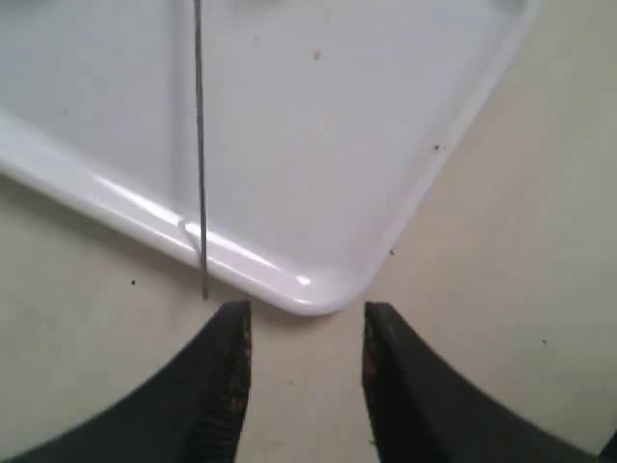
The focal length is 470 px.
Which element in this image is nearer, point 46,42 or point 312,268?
point 46,42

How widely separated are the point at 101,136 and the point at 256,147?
6.3cm

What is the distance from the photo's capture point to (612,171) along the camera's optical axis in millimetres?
251

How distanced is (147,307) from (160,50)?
111 millimetres

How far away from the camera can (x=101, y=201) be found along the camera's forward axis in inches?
7.77

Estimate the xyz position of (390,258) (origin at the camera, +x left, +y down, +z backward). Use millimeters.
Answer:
(-41, 24, -233)

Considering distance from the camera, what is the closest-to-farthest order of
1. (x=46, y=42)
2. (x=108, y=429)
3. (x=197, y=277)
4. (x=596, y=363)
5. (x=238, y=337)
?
1. (x=108, y=429)
2. (x=238, y=337)
3. (x=46, y=42)
4. (x=197, y=277)
5. (x=596, y=363)

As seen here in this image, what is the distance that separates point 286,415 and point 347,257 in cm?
8.8

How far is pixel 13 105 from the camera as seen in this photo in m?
0.185

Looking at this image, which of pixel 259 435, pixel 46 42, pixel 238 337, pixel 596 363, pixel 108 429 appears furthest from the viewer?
pixel 596 363

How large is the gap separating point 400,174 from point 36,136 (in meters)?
0.156

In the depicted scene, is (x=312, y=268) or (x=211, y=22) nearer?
(x=211, y=22)

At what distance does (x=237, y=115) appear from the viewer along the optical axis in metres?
0.203

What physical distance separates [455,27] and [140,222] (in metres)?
0.163

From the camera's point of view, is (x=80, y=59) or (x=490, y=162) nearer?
(x=80, y=59)

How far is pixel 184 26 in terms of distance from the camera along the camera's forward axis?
19.2cm

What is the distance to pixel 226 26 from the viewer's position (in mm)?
195

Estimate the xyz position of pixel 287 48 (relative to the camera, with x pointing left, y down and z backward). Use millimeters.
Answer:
(8, -68, -202)

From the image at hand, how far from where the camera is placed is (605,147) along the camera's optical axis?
0.247 metres

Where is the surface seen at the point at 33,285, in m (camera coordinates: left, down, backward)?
(0.115, 0.032, -0.202)

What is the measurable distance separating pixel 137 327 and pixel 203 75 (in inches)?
4.55

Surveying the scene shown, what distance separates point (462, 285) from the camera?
0.813 ft

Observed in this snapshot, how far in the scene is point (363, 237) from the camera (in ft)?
0.748
